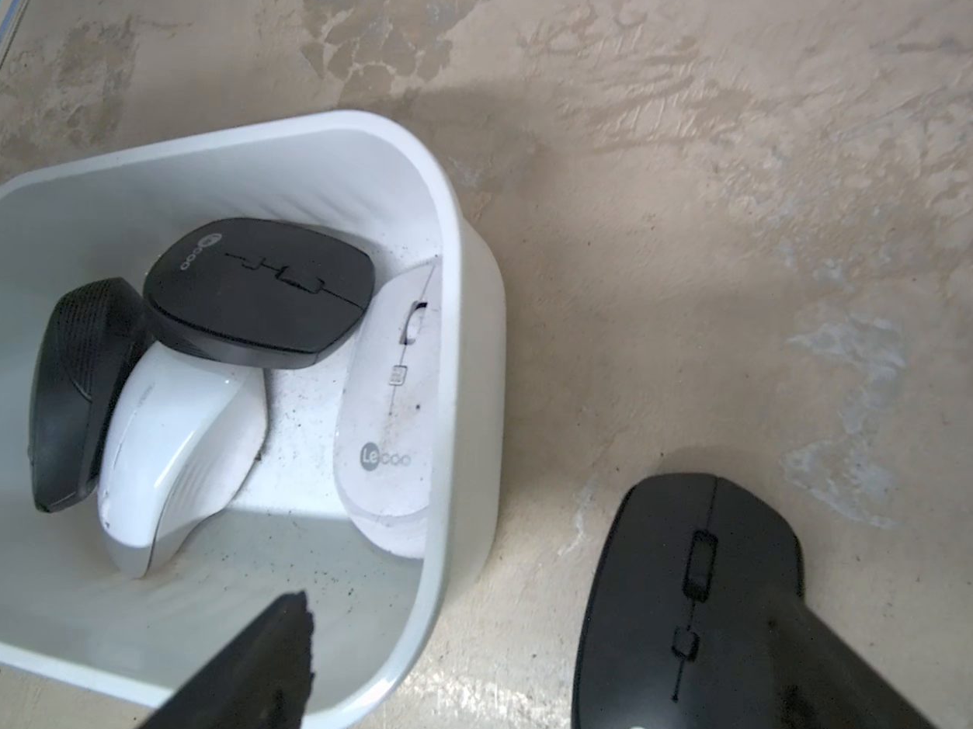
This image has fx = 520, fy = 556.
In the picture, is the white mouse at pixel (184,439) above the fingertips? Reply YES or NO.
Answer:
YES
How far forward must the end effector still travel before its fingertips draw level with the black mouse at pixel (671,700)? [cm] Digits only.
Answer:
2.3
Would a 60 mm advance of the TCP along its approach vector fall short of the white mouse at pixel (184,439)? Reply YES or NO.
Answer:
YES
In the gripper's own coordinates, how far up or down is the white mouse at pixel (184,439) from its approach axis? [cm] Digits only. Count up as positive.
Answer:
-4.5
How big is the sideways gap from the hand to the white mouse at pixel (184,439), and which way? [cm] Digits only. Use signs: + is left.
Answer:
14.6
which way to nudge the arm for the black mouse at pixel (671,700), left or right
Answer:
right
